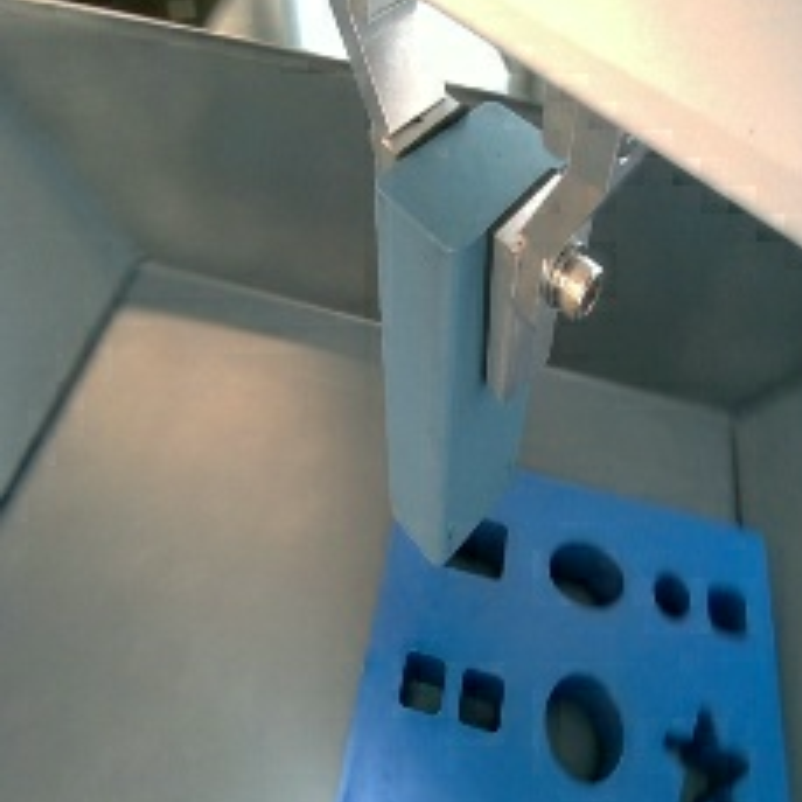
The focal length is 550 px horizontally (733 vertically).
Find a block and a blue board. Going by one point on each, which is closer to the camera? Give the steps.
Block: at (453, 443), depth ~ 14.9 cm
Blue board: at (586, 695), depth ~ 32.2 cm
Compare the depths: 14.9 < 32.2
Closer to the camera: block
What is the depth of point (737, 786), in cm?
28.4
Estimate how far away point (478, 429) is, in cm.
15.6
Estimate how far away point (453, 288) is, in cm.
11.7
